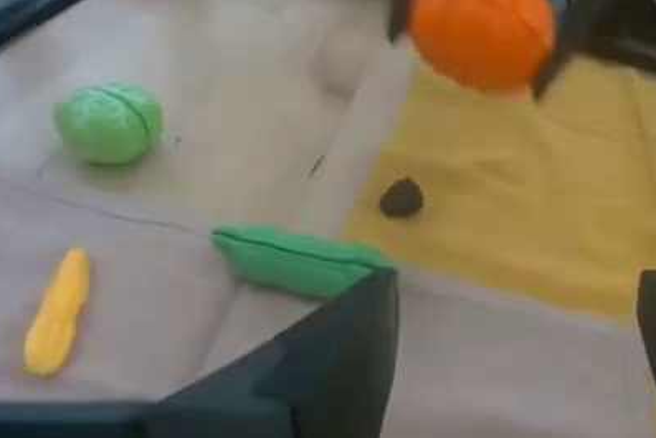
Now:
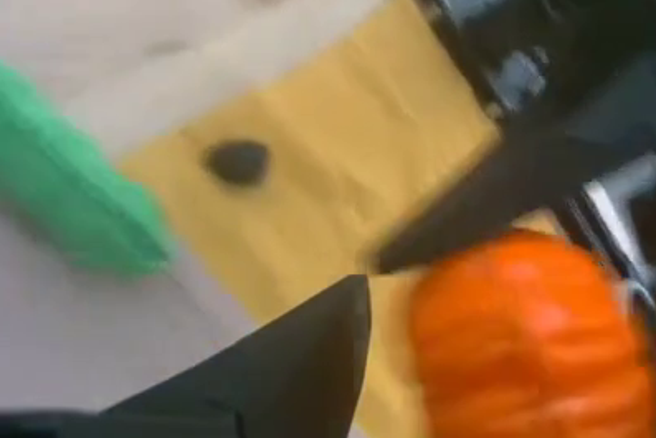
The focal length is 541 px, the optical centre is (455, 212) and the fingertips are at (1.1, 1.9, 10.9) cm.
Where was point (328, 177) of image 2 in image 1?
[467, 172]
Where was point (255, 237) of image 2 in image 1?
[445, 237]
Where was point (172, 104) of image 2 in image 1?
[342, 193]
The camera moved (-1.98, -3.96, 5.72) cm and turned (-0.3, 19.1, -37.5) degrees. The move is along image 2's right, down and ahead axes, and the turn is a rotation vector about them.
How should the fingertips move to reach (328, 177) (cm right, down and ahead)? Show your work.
In image 1: (467, 172)
Lens distortion: small
With the camera's turn undone = (467, 172) rotated by (0.3, -19.1, 37.5) degrees = (319, 125)
Parallax in y = 125 - 177 = -52 px
Pixels from centre = 125 - 212 = -87 px
Depth = (focal length · move down - pixels from centre · move ahead) / parallax = (541 · (-3.96) - (-87) · 5.72) / (-52) = (-2142.36 - (-497.64)) / (-52) = -1644.72 / (-52) = 31.6 cm
Right of the camera = (x - centre x) · depth / focal length = (328 - 455) · 31.6 / 541 = -7.4 cm
Down from the camera = (y - centre y) · depth / focal length = (177 - 212) · 31.6 / 541 = -2.0 cm
Offset = (right, down, depth) - fingertips = (-7.4, -2.0, 31.6) - (1.1, 1.9, 10.9) = (-8.5, -3.9, 20.7) cm
Between the fingers? no
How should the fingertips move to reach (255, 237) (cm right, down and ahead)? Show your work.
In image 1: (445, 237)
Lens distortion: small
With the camera's turn undone = (445, 237) rotated by (0.3, -19.1, 37.5) degrees = (256, 164)
Parallax in y = 164 - 237 = -73 px
Pixels from centre = 164 - 212 = -48 px
Depth = (focal length · move down - pixels from centre · move ahead) / parallax = (541 · (-3.96) - (-48) · 5.72) / (-73) = (-2142.36 - (-274.56)) / (-73) = -1867.8 / (-73) = 25.6 cm
Right of the camera = (x - centre x) · depth / focal length = (255 - 455) · 25.6 / 541 = -9.5 cm
Down from the camera = (y - centre y) · depth / focal length = (237 - 212) · 25.6 / 541 = 1.2 cm
Offset = (right, down, depth) - fingertips = (-9.5, 1.2, 25.6) - (1.1, 1.9, 10.9) = (-10.6, -0.7, 14.7) cm
Between the fingers? no
